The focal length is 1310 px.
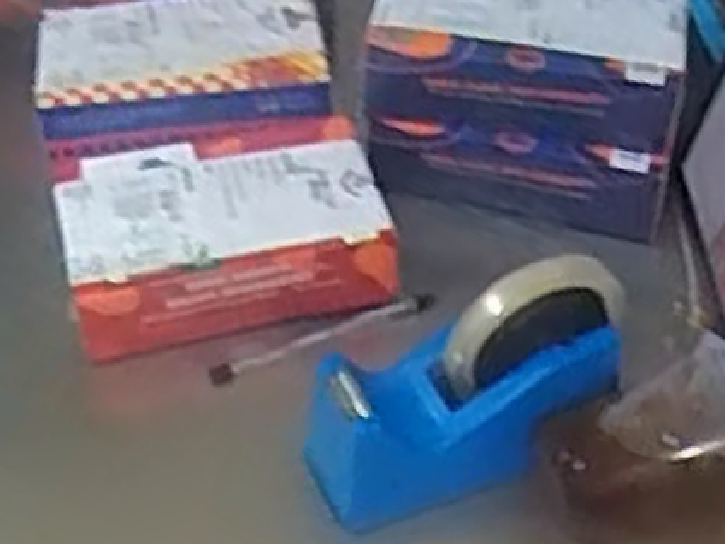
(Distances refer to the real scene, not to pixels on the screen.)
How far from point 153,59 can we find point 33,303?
16.6 cm

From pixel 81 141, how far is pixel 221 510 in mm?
236

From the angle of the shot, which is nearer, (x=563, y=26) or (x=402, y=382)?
(x=402, y=382)

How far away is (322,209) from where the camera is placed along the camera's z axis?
0.721m

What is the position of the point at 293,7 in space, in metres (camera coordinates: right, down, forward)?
(-0.044, -0.168, 0.836)

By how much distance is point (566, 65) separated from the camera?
721mm

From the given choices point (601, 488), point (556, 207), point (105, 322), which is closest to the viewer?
point (601, 488)

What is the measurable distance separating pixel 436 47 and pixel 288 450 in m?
0.237

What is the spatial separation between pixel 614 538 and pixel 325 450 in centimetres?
14.6

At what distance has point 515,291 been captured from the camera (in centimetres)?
63.5

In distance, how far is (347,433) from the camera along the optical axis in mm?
635

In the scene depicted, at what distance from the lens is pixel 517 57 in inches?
28.57

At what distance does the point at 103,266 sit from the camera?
2.274 feet

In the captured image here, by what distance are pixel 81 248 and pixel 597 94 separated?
0.966 ft

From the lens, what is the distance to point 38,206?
837 mm

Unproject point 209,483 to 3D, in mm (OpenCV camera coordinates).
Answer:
(-84, 115, 708)

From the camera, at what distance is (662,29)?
0.742m

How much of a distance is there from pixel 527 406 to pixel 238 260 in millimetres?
171

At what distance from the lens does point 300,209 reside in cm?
72.1

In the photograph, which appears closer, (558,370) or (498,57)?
(558,370)

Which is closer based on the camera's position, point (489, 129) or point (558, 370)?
point (558, 370)

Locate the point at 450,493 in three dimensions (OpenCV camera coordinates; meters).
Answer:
(0.044, 0.110, 0.649)

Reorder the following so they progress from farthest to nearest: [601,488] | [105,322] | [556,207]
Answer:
1. [556,207]
2. [105,322]
3. [601,488]
